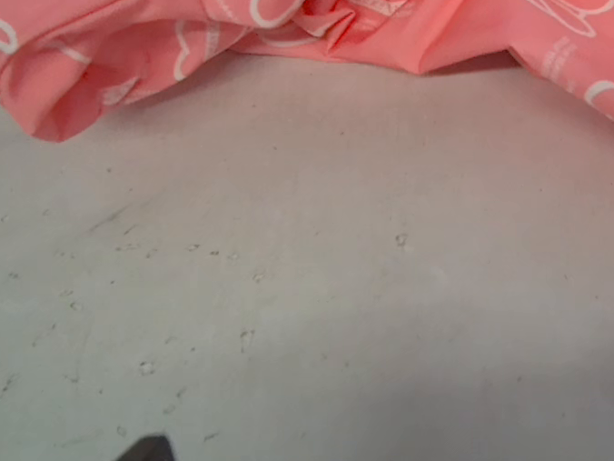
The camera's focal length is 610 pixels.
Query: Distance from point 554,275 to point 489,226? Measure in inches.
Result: 1.0
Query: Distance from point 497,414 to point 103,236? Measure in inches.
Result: 5.0
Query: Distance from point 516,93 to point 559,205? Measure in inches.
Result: 1.9
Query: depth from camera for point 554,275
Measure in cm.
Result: 16.9
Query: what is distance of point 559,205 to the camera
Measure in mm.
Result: 181
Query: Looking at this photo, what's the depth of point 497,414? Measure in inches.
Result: 6.1
